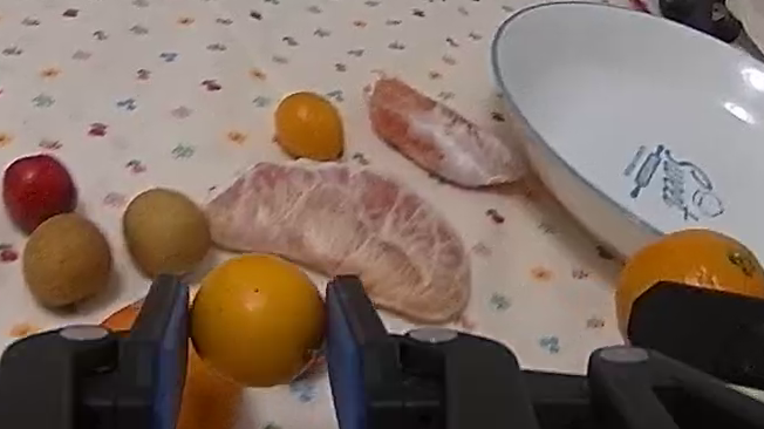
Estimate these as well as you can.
Question: In image coordinates where x increases rightward, what sign, positive or negative, does the horizontal displacement from the small red fruit at (36, 188) to the little yellow-orange fruit at (311, 123) have? Answer in JSON.
Answer: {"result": "positive"}

Question: To set a cup at the far left of the pair in the image, next to which object should it go, the smaller segment at (441, 133) or the small red fruit at (36, 188)? Answer in JSON.
Answer: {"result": "the small red fruit"}

